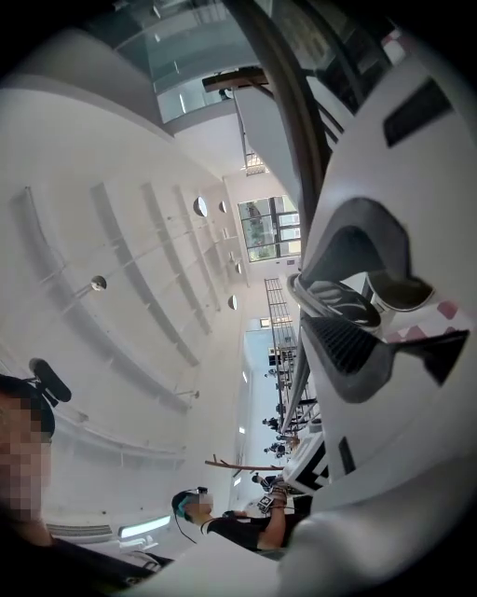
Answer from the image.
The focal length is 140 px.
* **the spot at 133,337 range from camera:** 2.45 m.
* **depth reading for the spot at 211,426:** 3.24 m.
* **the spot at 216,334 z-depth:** 5.46 m.
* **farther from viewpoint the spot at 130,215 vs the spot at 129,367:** The spot at 130,215.
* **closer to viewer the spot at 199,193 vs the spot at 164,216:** The spot at 164,216.
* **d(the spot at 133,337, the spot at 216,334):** 3.35 m.
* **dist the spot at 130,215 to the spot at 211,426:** 5.91 m.
